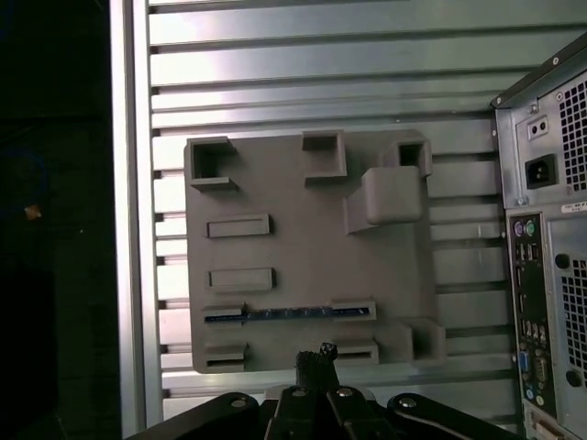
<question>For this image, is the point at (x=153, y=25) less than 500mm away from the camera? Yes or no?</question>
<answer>Yes</answer>
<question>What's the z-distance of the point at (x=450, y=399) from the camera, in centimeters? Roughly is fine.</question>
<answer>I'd say 32cm.</answer>
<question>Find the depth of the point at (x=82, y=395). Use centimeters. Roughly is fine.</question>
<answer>Roughly 112cm from the viewpoint.</answer>
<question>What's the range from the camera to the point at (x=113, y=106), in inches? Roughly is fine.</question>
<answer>Roughly 13in.</answer>
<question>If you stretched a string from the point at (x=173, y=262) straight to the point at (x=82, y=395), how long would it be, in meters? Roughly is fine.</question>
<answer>Close to 1.08m.</answer>
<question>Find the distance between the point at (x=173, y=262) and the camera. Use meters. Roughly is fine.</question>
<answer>Somewhere near 0.33m.</answer>
